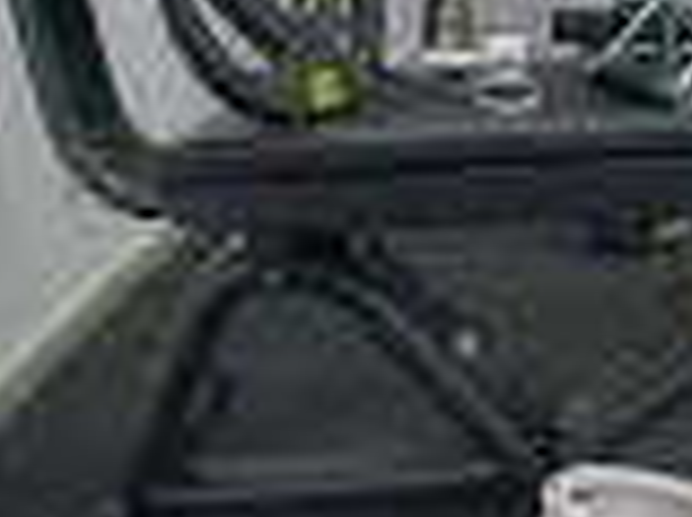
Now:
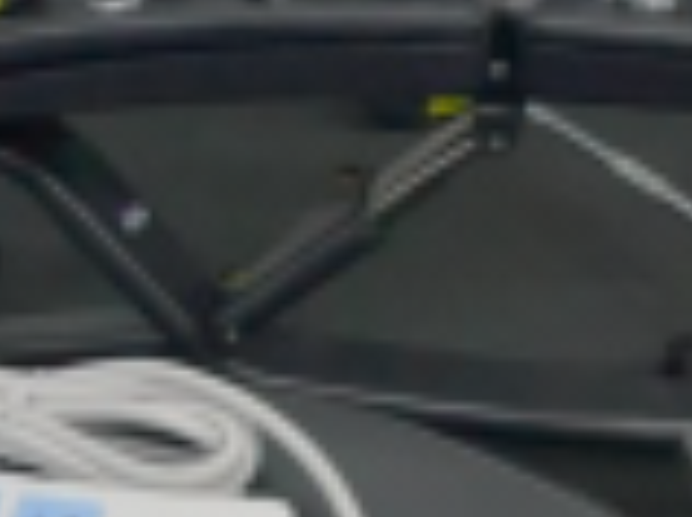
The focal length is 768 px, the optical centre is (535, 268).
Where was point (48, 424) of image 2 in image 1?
out of view
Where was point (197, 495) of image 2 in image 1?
out of view
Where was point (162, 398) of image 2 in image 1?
out of view
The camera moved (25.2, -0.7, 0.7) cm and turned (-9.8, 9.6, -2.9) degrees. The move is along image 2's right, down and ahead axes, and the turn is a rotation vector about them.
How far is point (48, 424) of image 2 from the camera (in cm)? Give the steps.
Same point in image 1: out of view, so can't triangulate
Depth by eye ≈ 23.5 cm
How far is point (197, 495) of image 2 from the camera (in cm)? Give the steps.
Same point in image 1: out of view, so can't triangulate
Depth by eye ≈ 23.5 cm
